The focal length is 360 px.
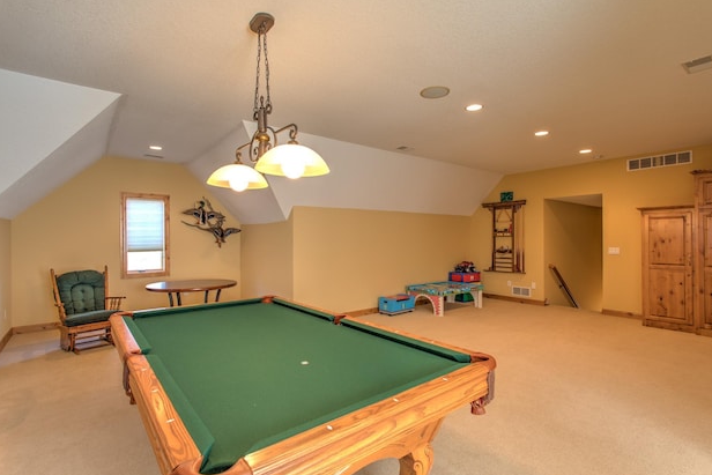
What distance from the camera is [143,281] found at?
601 centimetres

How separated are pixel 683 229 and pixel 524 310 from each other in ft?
8.43

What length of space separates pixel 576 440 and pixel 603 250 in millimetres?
4902

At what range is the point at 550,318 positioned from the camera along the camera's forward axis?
5887 millimetres

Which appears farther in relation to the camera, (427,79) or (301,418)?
(427,79)

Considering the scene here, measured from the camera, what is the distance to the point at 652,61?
2.74 metres

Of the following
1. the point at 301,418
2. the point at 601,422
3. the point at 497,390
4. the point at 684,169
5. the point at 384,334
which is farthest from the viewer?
the point at 684,169

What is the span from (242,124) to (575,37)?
3228 millimetres

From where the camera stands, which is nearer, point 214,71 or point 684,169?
point 214,71

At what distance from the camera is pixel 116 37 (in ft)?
7.88

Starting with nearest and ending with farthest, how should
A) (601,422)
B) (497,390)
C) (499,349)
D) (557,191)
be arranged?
(601,422) → (497,390) → (499,349) → (557,191)

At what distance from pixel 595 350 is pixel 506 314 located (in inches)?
76.5

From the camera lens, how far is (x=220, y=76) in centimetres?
296

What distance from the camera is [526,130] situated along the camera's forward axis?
442 cm

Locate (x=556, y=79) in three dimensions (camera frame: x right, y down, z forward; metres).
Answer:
(1.67, -1.32, 3.03)

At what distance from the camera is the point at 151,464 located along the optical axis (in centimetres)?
219

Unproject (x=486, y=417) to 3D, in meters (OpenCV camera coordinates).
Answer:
(0.97, 1.34, 2.69)

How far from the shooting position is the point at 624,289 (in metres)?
5.99

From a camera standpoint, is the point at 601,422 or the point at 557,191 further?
the point at 557,191

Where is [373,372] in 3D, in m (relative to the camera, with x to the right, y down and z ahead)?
(0.08, 0.61, 1.65)

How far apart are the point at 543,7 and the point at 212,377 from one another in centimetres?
265

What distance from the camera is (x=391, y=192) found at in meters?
6.29

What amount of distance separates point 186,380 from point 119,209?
5292 millimetres
